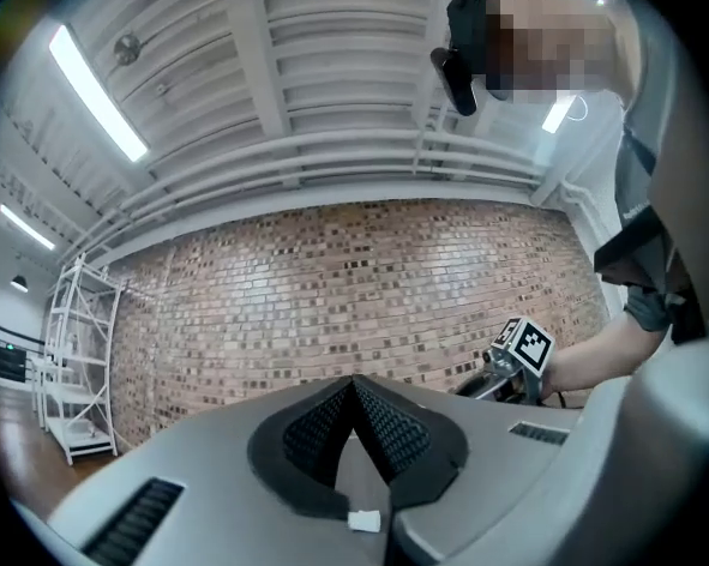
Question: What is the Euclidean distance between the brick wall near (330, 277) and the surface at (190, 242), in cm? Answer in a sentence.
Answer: As the crow flies, the brick wall near (330, 277) to the surface at (190, 242) is 150.2 centimeters.

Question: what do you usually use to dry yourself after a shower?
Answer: a towel

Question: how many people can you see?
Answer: one

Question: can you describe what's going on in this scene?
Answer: it's a wide fisheye view of an indoor space with a brick wall and a white ceiling with beams and pipes. black gripper fingers are in front over a grey surface, and someone on the right has a hand near a device with printed markers. there's a white metal rack off to the left.

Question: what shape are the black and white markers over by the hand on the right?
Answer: square

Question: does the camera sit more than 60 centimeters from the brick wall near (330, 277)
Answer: yes

